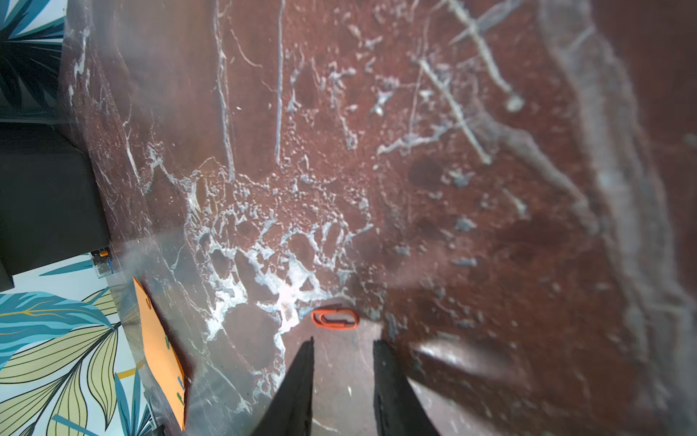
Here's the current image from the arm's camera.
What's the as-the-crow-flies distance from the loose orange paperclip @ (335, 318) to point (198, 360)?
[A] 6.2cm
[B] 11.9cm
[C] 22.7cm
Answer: [C]
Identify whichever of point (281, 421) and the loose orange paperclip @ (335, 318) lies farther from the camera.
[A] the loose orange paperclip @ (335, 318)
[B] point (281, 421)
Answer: [A]
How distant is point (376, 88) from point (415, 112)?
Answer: 1.4cm
